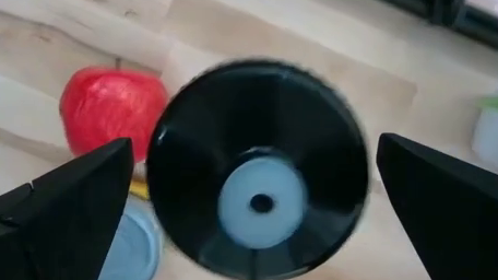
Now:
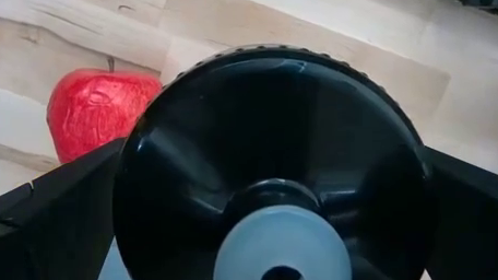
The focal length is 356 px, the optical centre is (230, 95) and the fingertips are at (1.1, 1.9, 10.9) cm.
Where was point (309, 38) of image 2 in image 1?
[295, 49]
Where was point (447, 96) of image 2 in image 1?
[415, 104]
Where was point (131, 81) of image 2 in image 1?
[136, 79]
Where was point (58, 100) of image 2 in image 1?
[71, 92]
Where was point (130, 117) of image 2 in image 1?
[135, 109]
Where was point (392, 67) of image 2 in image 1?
[368, 76]
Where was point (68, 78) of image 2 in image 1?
[80, 73]
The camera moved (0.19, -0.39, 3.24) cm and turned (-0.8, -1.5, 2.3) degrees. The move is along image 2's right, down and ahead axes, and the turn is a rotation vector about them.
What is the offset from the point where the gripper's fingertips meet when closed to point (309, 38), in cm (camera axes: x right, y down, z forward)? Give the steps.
Match in image 1: (295, 49)
Lens distortion: small
With the camera's turn undone = (295, 49) rotated by (0.8, 1.5, -2.3) degrees = (303, 41)
Shift in x = 303 − 309 = -6 px, too small to triangulate
Estimated depth ≈ 27.0 cm
Right of the camera = (x − centre x) × depth ÷ focal length = (309 − 230) × 27.0 ÷ 356 = 6.0 cm
Down from the camera = (y − centre y) × depth ÷ focal length = (38 − 95) × 27.0 ÷ 356 = -4.3 cm
From the fingertips = (right, down, depth) − fingertips = (6.0, -4.3, 27.0) − (1.1, 1.9, 10.9) = (4.9, -6.2, 16.1) cm
Would the fingertips close on that exact spot? no
